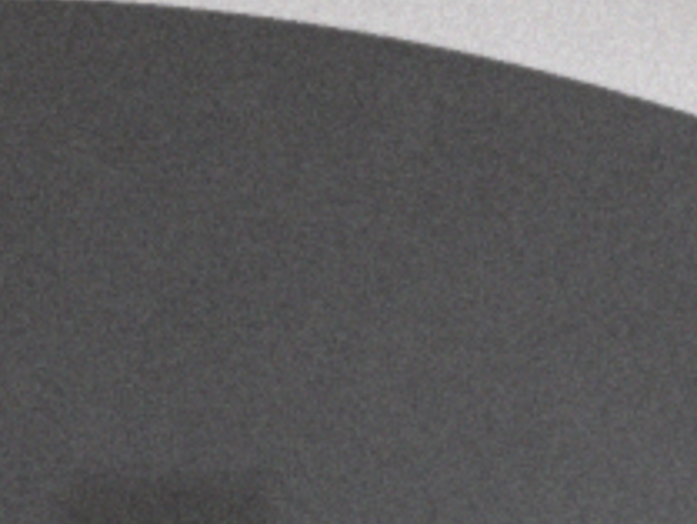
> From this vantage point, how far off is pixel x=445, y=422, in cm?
~28.8 centimetres.
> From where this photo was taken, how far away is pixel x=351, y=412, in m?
~0.286 metres.
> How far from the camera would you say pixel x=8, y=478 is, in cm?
~24.9 centimetres.
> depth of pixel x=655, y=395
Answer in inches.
~12.2 inches.
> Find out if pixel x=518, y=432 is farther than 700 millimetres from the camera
No.
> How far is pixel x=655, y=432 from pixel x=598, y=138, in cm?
~20.2 centimetres.
